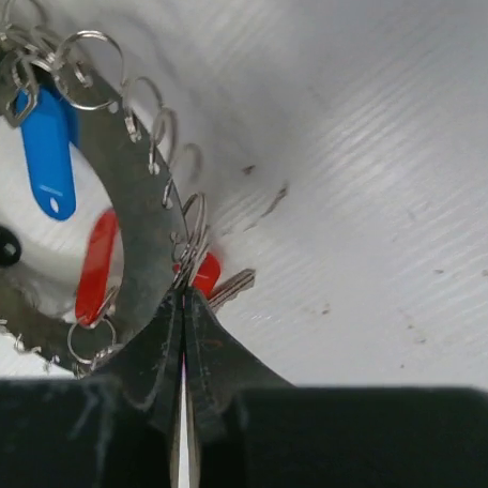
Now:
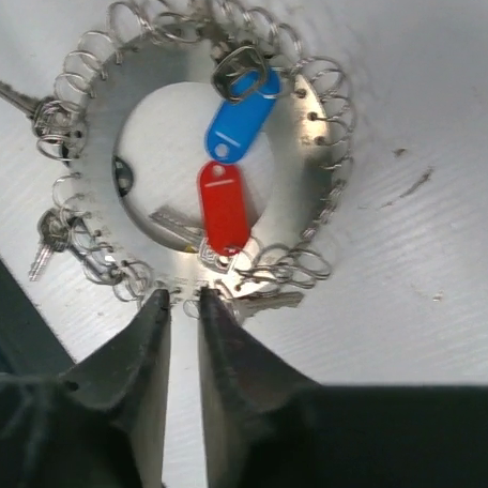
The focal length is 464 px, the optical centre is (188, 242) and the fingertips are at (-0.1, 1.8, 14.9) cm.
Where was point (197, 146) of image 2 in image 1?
[33, 200]
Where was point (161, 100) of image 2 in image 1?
out of view
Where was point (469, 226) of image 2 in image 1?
[338, 235]
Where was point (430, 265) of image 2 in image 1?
[308, 280]
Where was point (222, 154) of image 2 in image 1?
[56, 208]
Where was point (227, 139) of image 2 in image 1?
[49, 190]
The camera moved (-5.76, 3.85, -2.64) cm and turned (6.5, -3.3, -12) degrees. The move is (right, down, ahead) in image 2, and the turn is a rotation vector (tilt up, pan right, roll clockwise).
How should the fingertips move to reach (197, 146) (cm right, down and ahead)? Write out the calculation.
Match in image 1: (33, 200)
Lens distortion: small
With the camera's turn undone = (33, 200) rotated by (-6.5, 3.3, 12) degrees = (69, 225)
Disparity in x = 69 − 197 = -128 px
Pixels from centre = 69 − 188 = -119 px
Depth = (focal length × move right − pixels from centre × move ahead) / disparity = (464 × (-5.76) − (-119) × (-2.64)) / (-128) = (-2672.64 − 314.16) / (-128) = -2986.8 / (-128) = 23.3 cm
Right of the camera = (x − centre x) × depth / focal length = (197 − 188) × 23.3 / 464 = 0.5 cm
Down from the camera = (y − centre y) × depth / focal length = (146 − 242) × 23.3 / 464 = -4.8 cm
Offset = (right, down, depth) − fingertips = (0.5, -4.8, 23.3) − (-0.1, 1.8, 14.9) = (0.6, -6.6, 8.4) cm
Between the fingers? no
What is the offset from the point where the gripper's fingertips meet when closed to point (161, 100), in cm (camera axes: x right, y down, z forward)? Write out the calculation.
Match in image 1: out of view, so can't triangulate
Depth by eye ≈ 23.3 cm
Right of the camera = (x − centre x) × depth / focal length = (161 − 188) × 23.3 / 464 = -1.4 cm
Down from the camera = (y − centre y) × depth / focal length = (100 − 242) × 23.3 / 464 = -7.1 cm
Offset = (right, down, depth) − fingertips = (-1.4, -7.1, 23.3) − (-0.1, 1.8, 14.9) = (-1.3, -8.9, 8.4) cm
Between the fingers? no
